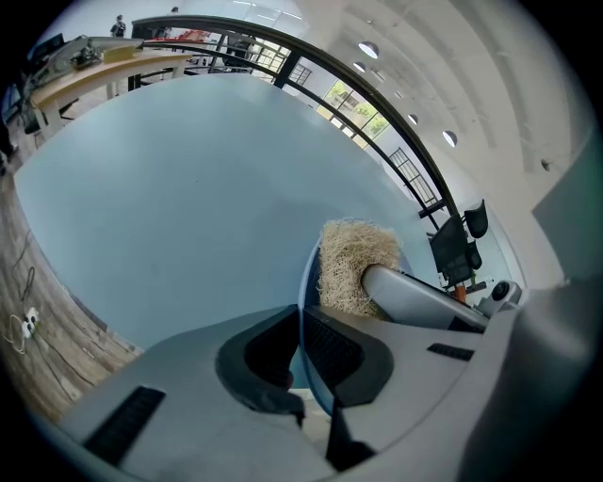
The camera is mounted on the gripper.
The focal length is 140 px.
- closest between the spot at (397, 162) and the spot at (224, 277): the spot at (224, 277)
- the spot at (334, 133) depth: 46.6 cm
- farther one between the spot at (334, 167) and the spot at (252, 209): the spot at (334, 167)
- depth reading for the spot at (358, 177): 36.7 cm
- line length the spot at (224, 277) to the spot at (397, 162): 778.0 cm
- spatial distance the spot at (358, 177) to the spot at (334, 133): 25.3 cm
